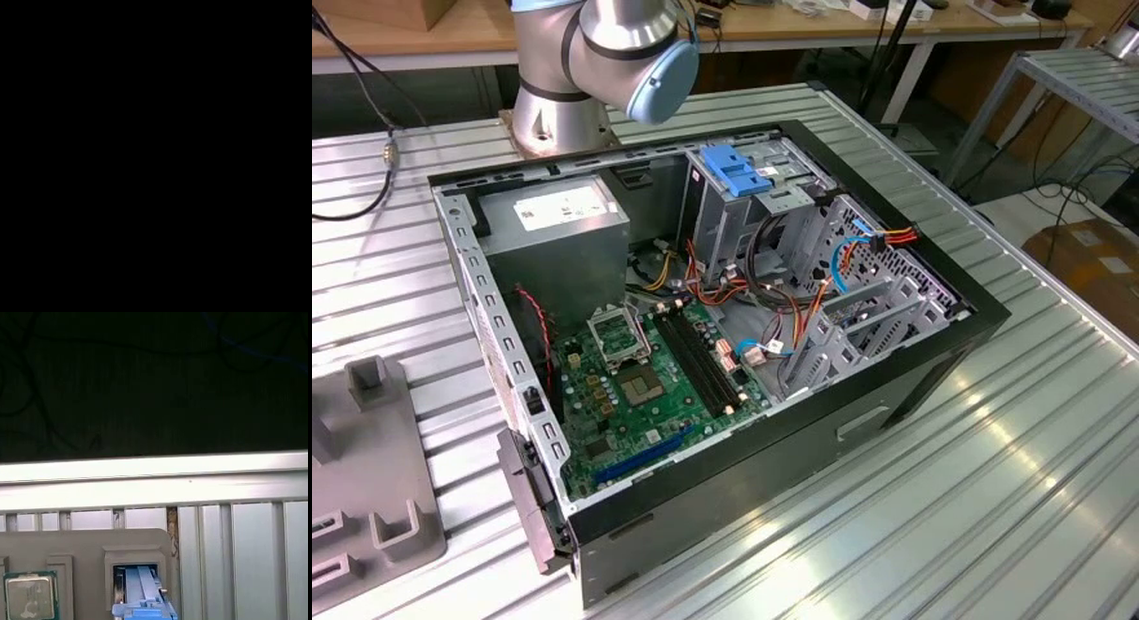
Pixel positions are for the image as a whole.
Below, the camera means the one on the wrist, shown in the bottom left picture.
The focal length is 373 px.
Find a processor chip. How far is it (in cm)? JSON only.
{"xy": [29, 598], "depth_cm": 25.6}
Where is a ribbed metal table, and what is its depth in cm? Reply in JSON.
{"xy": [294, 583], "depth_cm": 28.0}
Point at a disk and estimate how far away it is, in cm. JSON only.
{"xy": [136, 583], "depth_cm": 19.6}
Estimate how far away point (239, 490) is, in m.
0.279
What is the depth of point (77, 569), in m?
0.267
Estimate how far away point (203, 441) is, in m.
1.112
